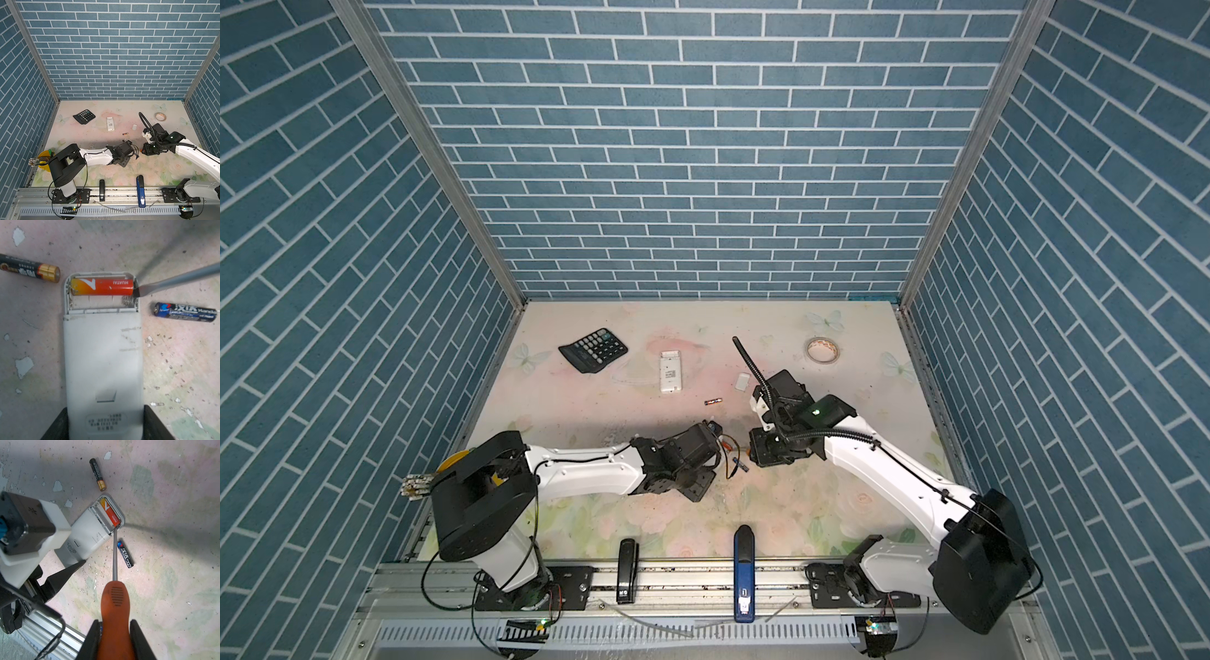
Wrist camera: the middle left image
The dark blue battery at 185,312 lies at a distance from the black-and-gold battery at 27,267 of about 5 inches.
